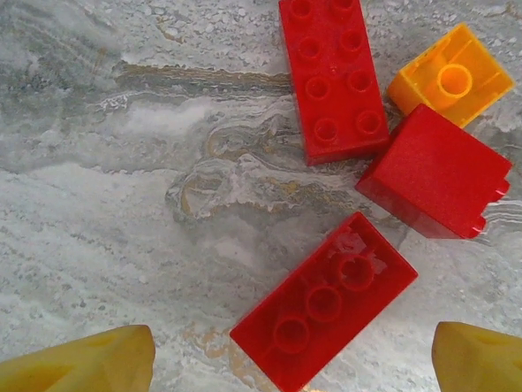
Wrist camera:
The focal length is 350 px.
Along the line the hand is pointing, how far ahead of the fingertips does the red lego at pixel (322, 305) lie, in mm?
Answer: 32 millimetres
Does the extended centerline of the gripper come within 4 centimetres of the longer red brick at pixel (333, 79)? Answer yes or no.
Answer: no
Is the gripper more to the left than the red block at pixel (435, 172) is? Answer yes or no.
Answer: yes
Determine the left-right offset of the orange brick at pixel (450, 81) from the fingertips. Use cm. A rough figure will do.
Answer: right by 6 centimetres
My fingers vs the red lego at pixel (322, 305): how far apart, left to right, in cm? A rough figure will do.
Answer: right by 1 centimetre
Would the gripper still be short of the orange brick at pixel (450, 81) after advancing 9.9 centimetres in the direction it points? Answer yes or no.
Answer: no
